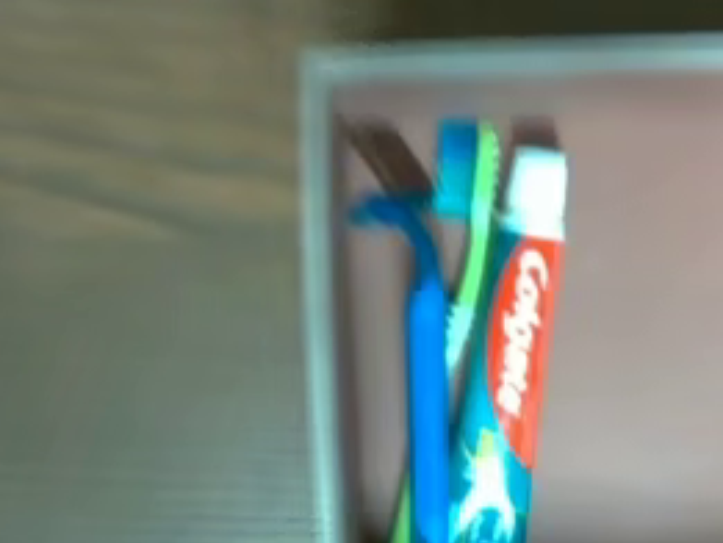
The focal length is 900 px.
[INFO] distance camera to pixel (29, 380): 290 millimetres.
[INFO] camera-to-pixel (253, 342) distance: 286 millimetres.
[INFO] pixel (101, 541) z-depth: 289 millimetres.
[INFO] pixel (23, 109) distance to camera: 289 millimetres.
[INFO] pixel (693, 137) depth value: 277 millimetres.
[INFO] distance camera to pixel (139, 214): 288 millimetres.
